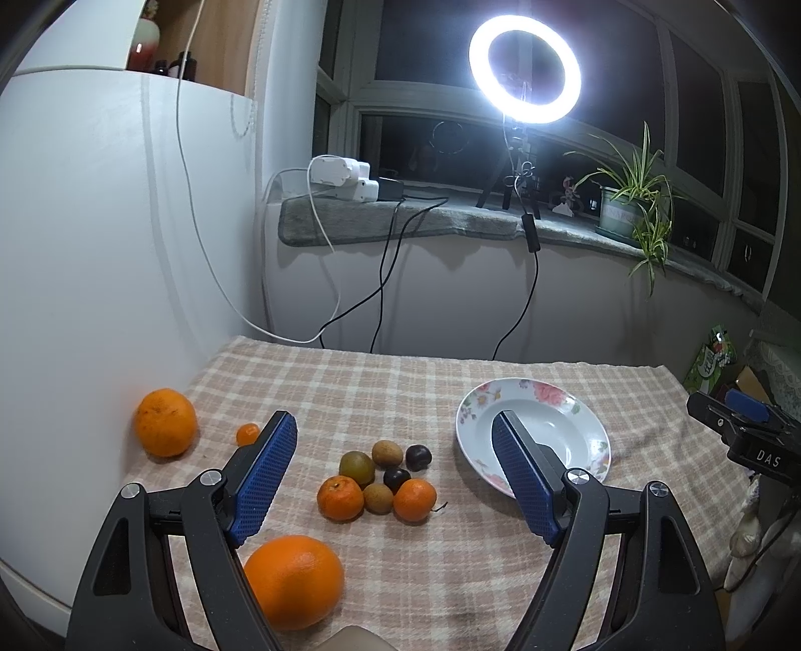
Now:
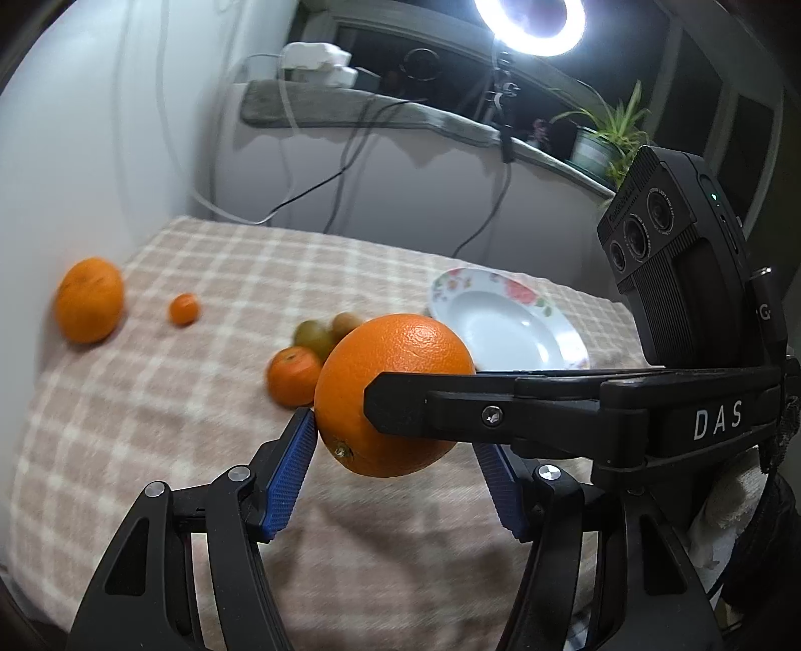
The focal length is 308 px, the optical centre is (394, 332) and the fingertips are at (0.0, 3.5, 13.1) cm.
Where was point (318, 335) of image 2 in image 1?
[359, 464]
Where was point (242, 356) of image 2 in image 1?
[299, 478]
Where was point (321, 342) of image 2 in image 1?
[362, 470]
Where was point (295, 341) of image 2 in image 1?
[340, 469]
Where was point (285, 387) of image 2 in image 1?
[331, 508]
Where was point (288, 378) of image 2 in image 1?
[334, 501]
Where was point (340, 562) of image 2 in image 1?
[365, 627]
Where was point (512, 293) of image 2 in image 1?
[542, 396]
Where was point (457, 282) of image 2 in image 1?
[487, 396]
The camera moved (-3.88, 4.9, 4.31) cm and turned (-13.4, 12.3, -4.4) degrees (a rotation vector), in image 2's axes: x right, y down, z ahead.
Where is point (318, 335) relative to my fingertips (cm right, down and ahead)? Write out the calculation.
In image 1: (359, 464)
Lens distortion: too large to triangulate
Depth ≈ 21.5 cm
Right of the camera = (x - centre x) · depth / focal length = (318 - 394) · 21.5 / 308 = -5.3 cm
Down from the camera = (y - centre y) · depth / focal length = (335 - 332) · 21.5 / 308 = 0.2 cm
From the fingertips = (right, down, depth) - fingertips = (-5.3, 0.2, 21.5) - (0.0, 3.5, 13.1) = (-5.3, -3.3, 8.4) cm
Would closing now pinch that exact spot? no
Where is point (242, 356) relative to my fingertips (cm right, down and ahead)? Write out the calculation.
In image 1: (299, 478)
Lens distortion: too large to triangulate
Depth ≈ 20.8 cm
Right of the camera ≈ -11.3 cm
Down from the camera ≈ 1.8 cm
From the fingertips = (right, down, depth) - fingertips = (-11.3, 1.8, 20.8) - (0.0, 3.5, 13.1) = (-11.3, -1.7, 7.7) cm
Would closing now pinch that exact spot? no
